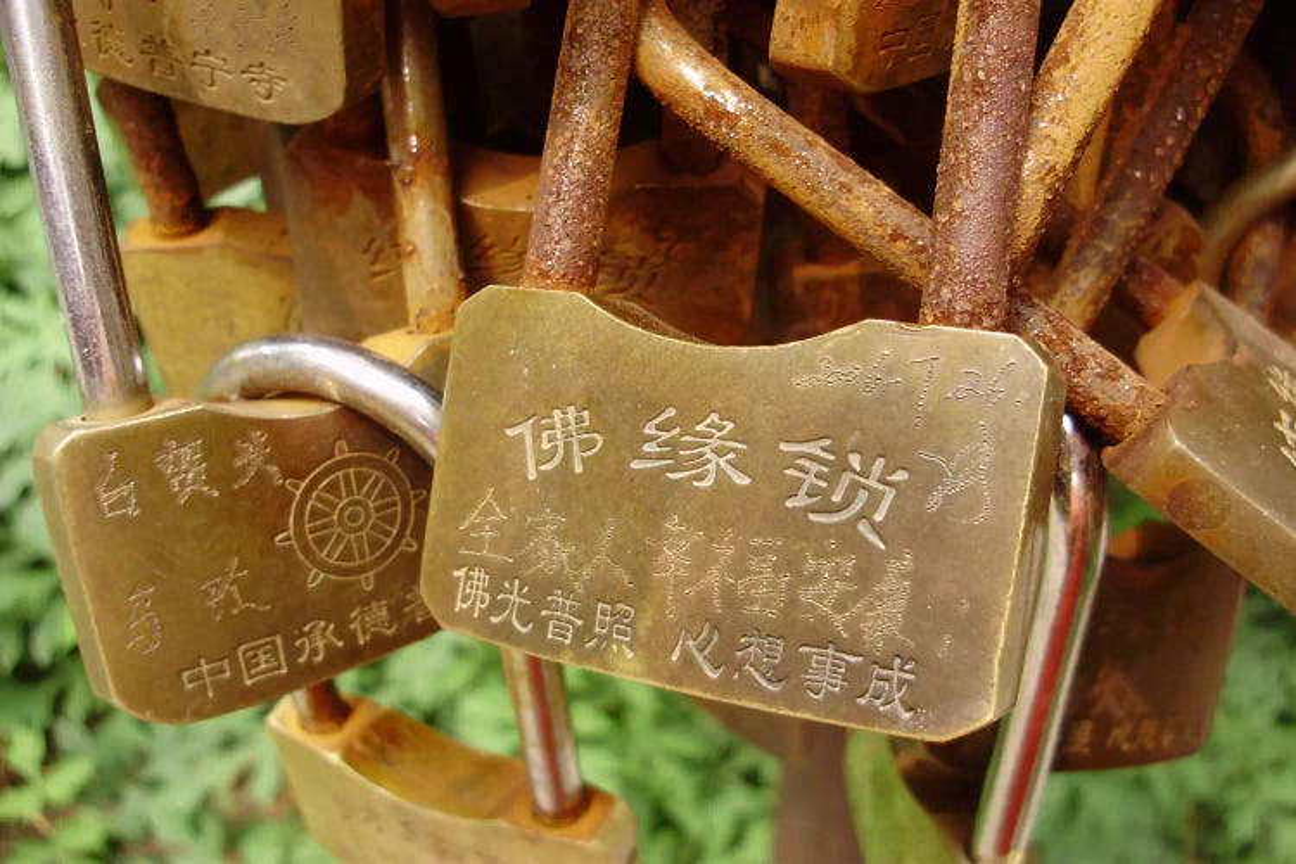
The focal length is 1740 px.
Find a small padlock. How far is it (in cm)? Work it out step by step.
Location: (203, 486)
Endpoints: (6, 19), (306, 683)
Span in pixels = sqrt((306 - 6)**2 + (683 - 19)**2) = 729 px
True span ~ 6.2 cm
Depth = focal length * true span / span in pixels = 1740 * 6.2 / 729 = 14.8 cm
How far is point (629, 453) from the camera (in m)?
0.14
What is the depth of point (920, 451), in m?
0.13
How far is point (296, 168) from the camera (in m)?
0.17
